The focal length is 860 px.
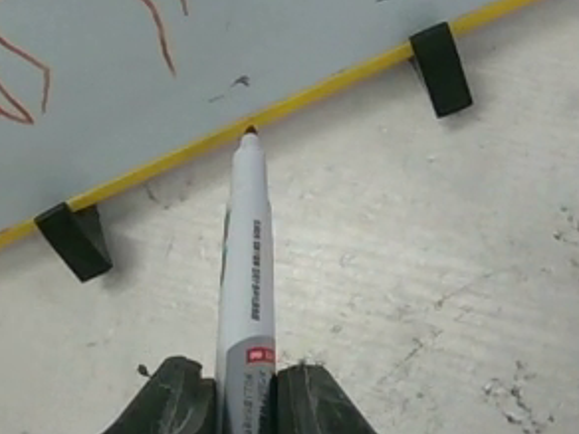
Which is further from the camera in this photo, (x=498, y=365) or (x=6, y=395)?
(x=6, y=395)

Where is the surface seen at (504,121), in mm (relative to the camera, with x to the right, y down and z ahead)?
(73, -32, 300)

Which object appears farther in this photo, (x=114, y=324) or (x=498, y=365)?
(x=114, y=324)

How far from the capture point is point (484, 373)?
282 millimetres

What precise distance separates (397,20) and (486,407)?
0.129 meters

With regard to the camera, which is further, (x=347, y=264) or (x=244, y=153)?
(x=347, y=264)

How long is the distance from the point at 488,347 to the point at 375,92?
0.327 ft

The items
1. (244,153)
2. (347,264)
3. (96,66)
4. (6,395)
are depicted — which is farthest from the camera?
(6,395)

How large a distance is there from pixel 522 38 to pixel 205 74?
111 millimetres

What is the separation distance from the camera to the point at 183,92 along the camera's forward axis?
0.289m

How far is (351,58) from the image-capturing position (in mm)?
291

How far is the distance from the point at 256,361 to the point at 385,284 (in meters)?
0.162

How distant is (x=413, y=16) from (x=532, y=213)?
76 mm

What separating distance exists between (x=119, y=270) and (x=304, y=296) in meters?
0.074

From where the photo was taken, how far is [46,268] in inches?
13.22

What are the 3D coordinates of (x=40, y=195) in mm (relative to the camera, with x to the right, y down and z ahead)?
(-90, -8, 308)

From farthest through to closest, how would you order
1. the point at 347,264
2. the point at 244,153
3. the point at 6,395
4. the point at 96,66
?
the point at 6,395 → the point at 347,264 → the point at 96,66 → the point at 244,153

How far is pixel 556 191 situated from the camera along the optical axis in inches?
11.41

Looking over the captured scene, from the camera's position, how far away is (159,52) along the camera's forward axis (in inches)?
10.91

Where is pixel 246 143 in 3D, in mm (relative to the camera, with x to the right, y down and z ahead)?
(-10, -17, 204)

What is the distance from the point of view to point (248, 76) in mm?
290

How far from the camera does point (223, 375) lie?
0.138 metres

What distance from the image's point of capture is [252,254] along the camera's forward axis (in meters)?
0.166
